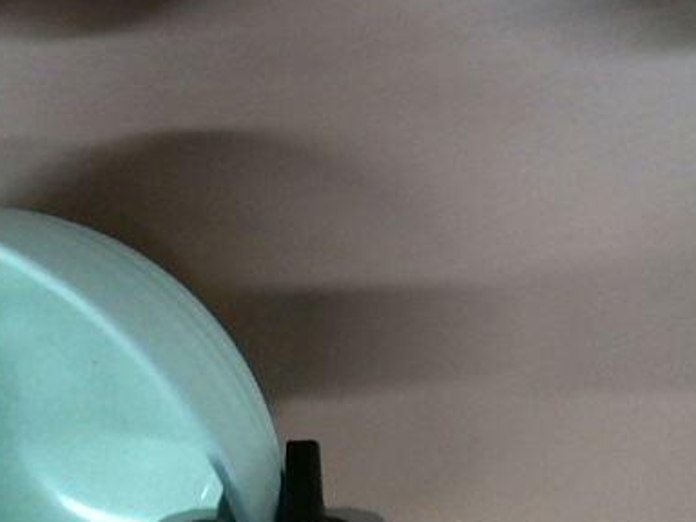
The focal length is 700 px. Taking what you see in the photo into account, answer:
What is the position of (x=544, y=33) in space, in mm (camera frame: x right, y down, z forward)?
(44, -51, 156)

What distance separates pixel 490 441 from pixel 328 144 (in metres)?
0.101

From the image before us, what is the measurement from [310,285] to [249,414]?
0.064 meters

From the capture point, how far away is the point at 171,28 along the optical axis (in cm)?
15.9

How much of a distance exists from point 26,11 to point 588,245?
0.487 feet

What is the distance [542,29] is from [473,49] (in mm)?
16

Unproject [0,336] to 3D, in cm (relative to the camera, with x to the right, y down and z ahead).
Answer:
(-8.6, 1.9, 17.1)

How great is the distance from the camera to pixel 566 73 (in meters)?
0.159

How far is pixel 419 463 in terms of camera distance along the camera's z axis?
21.5cm

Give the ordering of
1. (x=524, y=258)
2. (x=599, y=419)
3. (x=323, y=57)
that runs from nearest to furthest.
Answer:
1. (x=323, y=57)
2. (x=524, y=258)
3. (x=599, y=419)

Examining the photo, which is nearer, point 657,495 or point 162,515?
point 162,515

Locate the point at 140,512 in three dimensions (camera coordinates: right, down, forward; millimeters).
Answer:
(-55, 66, 187)

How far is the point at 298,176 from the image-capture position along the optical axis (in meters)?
0.175

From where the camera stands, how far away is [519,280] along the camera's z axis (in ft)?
0.606

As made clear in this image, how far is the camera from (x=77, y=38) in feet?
0.529

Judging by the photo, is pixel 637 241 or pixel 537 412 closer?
pixel 637 241

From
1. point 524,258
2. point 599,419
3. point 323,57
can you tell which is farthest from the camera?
point 599,419

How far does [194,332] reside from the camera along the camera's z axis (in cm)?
12.5

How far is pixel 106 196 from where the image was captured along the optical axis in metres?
0.182

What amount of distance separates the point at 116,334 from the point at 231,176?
0.076 metres

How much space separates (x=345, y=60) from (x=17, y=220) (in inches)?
3.12

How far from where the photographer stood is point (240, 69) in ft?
0.533
